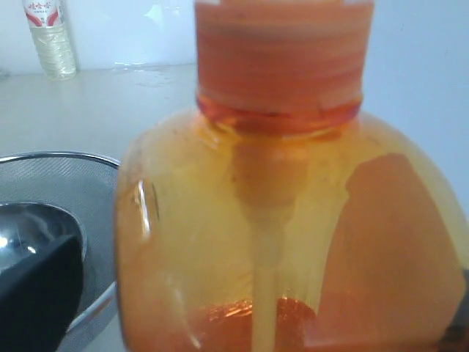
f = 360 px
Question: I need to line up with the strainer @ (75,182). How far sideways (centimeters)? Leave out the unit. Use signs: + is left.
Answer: 13.3

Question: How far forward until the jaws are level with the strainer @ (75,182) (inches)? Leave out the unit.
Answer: 7.3

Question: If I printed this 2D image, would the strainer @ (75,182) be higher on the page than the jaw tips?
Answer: yes

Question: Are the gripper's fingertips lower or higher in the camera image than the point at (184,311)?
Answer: higher

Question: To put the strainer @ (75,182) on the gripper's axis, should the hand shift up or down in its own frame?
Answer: down

